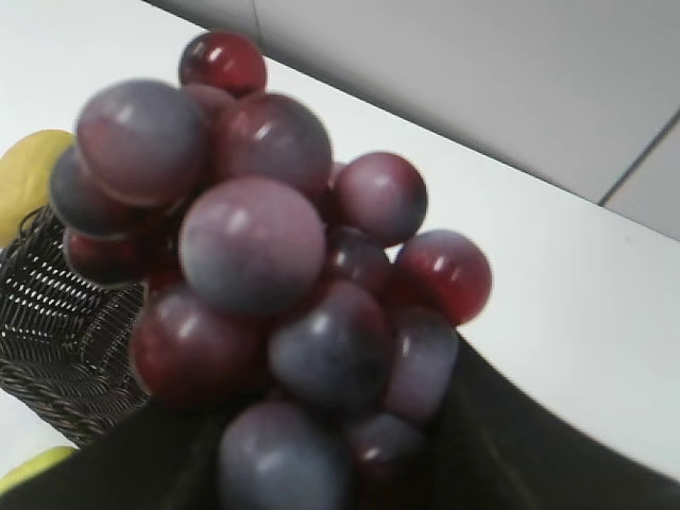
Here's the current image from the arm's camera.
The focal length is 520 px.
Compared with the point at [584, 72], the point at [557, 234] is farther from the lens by 0.074 metres.
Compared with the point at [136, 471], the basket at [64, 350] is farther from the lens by 0.346 metres.
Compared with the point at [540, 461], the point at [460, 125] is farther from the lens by 0.405 metres.
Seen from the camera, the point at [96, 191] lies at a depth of 0.073 metres.
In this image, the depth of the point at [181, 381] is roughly 0.074 metres.
